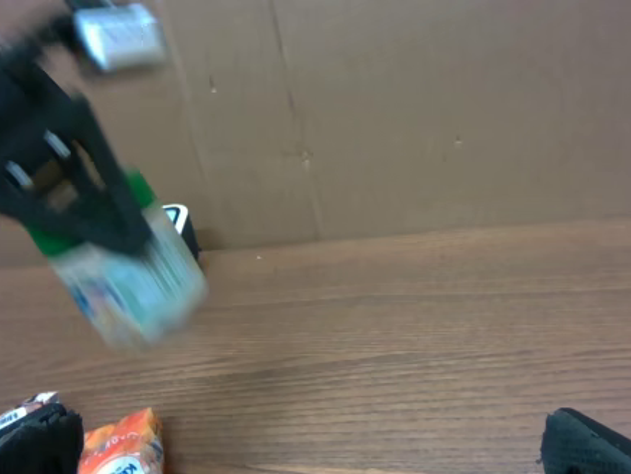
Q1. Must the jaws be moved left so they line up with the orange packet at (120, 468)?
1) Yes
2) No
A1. 1

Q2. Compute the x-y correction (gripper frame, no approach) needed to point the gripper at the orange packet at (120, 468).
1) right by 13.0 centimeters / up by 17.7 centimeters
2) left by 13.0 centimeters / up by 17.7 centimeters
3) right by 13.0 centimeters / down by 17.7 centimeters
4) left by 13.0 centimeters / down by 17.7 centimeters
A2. 4

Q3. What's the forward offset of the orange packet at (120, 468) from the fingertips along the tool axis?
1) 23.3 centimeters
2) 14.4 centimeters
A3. 2

